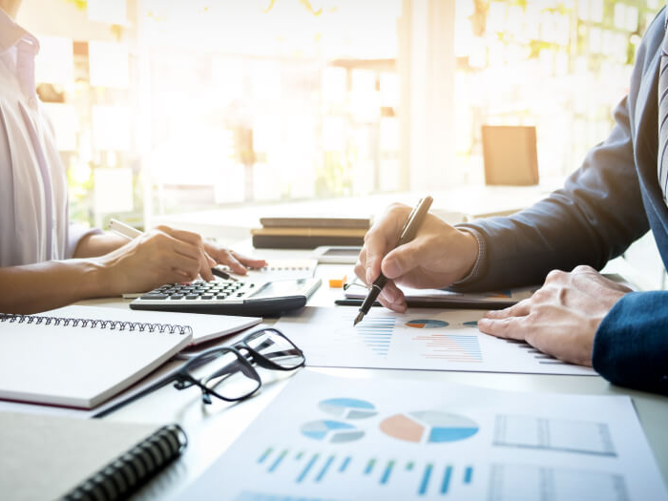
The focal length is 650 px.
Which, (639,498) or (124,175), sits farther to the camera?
(124,175)

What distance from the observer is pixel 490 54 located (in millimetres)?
3127

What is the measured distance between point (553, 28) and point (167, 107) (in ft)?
6.78

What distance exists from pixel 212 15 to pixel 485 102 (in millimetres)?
1406

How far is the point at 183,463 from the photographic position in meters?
0.47

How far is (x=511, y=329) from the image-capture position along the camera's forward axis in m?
0.79

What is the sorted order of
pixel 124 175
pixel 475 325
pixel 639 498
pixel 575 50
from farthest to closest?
pixel 575 50 > pixel 124 175 > pixel 475 325 > pixel 639 498

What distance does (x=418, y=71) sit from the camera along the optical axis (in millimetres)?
2963

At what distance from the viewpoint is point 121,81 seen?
86.5 inches

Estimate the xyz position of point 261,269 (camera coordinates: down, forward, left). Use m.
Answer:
(0.04, 1.31, 0.15)

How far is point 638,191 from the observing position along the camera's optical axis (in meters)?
1.18

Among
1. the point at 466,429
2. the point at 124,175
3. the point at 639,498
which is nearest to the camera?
the point at 639,498

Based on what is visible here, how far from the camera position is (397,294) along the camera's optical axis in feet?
3.11

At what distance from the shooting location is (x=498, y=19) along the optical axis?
3.09 m

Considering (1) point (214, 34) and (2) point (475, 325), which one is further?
(1) point (214, 34)

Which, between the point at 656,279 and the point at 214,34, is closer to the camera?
the point at 214,34

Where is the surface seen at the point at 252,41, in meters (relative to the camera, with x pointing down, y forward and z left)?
(-0.82, 2.54, 0.32)

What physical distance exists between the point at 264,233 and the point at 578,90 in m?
2.66

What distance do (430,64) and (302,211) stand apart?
1.17m

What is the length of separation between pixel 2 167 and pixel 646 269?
286 centimetres

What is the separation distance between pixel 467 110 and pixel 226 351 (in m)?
2.72

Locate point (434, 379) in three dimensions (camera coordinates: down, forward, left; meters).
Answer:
(0.13, 0.65, -0.10)

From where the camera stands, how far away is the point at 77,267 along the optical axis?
110 centimetres
